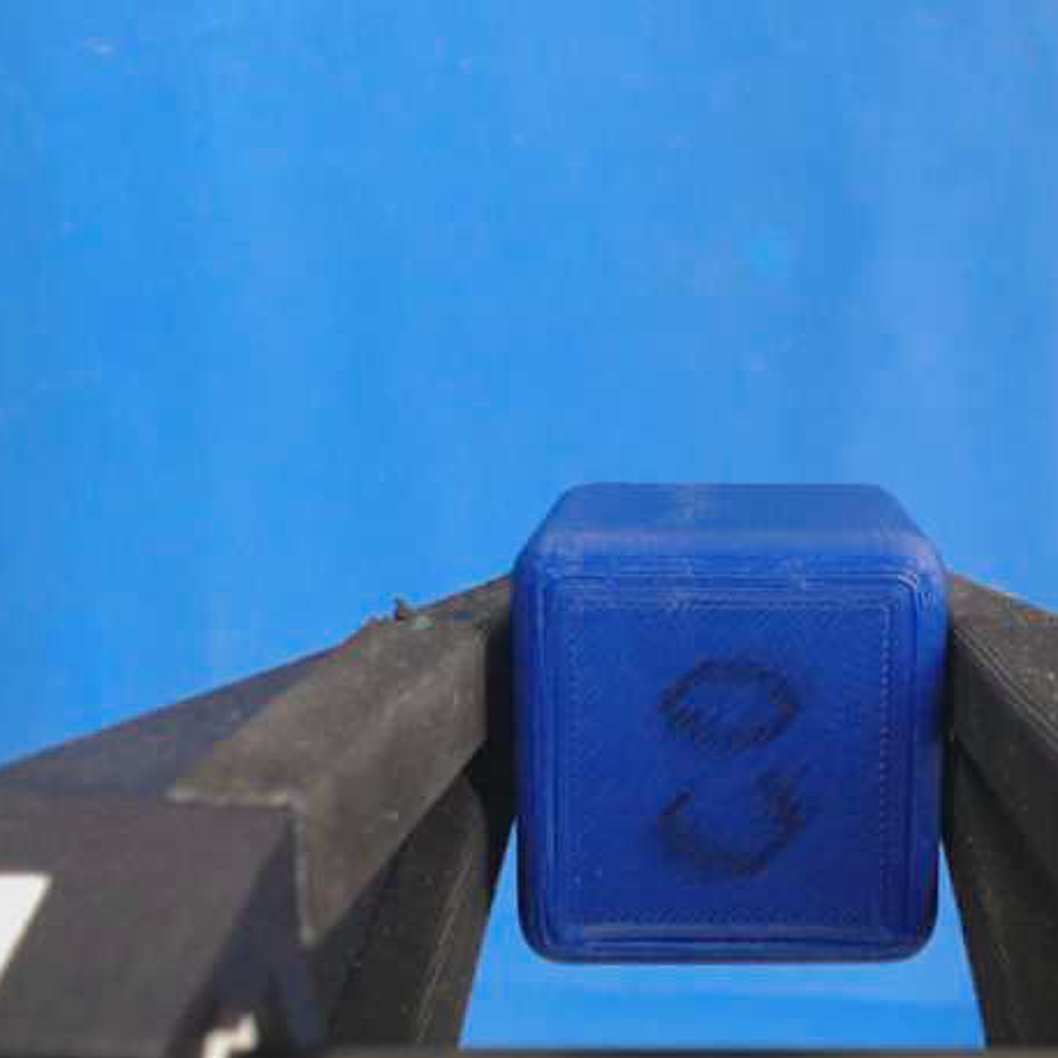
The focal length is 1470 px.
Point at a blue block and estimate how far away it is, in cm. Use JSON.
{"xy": [728, 647], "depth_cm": 13.2}
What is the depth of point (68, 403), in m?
0.372
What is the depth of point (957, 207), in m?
0.373
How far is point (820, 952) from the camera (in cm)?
13.6
